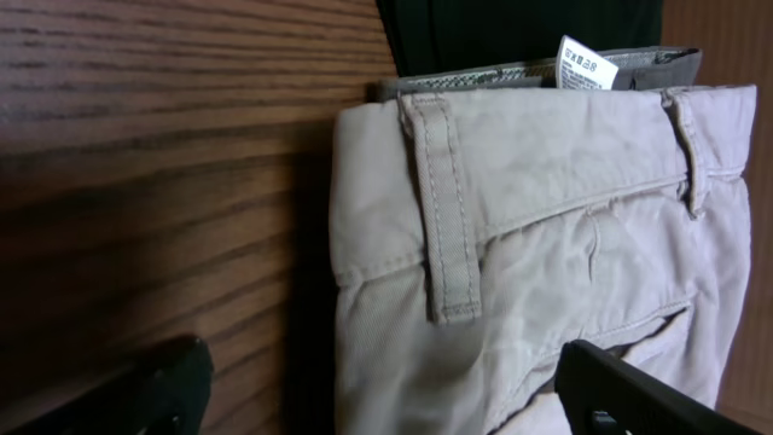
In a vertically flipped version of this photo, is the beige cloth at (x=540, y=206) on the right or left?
right
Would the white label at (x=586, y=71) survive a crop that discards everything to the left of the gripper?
yes
